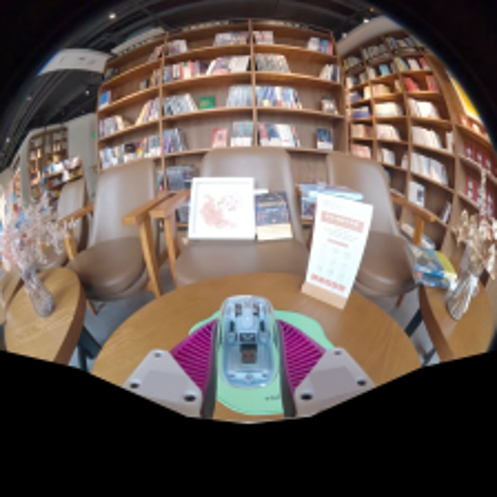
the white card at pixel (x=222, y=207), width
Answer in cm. I'd put it at 29.4 centimeters.
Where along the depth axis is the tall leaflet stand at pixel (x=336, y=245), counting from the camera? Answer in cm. 33.6 centimeters, roughly.
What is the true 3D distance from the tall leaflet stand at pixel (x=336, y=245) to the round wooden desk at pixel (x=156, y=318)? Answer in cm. roughly 38.1 centimeters
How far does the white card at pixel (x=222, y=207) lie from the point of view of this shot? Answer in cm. About 86.1 centimeters from the camera.
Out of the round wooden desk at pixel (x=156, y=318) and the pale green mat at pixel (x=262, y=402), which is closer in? Pretty sure it's the pale green mat.
